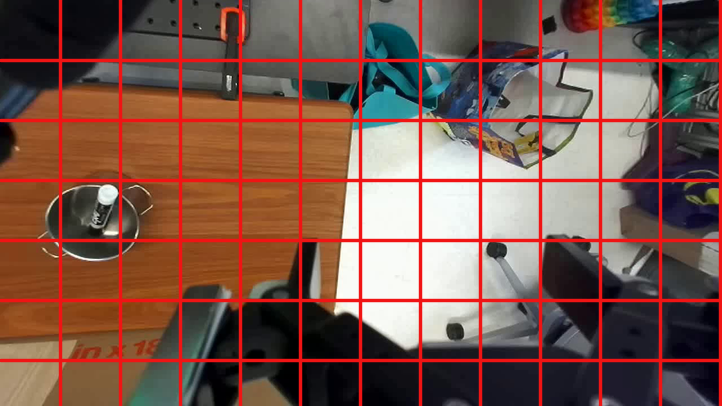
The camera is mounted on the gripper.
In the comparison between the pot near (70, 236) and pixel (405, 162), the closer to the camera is the pot near (70, 236).
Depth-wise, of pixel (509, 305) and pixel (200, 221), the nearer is pixel (200, 221).
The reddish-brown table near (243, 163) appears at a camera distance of 55.0 centimeters.
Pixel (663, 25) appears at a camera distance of 133.6 centimeters.
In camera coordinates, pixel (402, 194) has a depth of 140.6 centimeters.
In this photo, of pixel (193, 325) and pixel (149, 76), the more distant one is pixel (149, 76).
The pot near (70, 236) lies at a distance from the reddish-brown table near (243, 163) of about 22.3 centimeters.
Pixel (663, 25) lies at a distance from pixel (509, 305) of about 111.6 centimeters.
